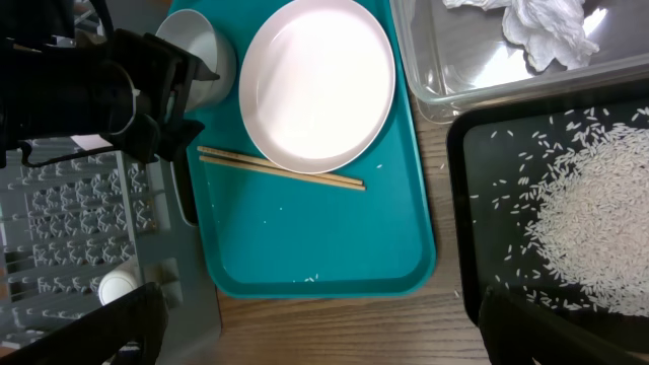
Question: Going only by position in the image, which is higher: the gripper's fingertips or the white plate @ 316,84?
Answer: the white plate @ 316,84

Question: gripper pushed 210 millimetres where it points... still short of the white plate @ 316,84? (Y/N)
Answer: Y

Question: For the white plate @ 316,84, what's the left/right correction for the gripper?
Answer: left by 8 millimetres

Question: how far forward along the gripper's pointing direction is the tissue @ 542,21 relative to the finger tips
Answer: around 182 millimetres

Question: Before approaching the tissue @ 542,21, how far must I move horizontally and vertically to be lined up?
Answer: right by 152 millimetres, then up by 78 millimetres

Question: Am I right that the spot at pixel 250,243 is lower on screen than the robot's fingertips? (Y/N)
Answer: N

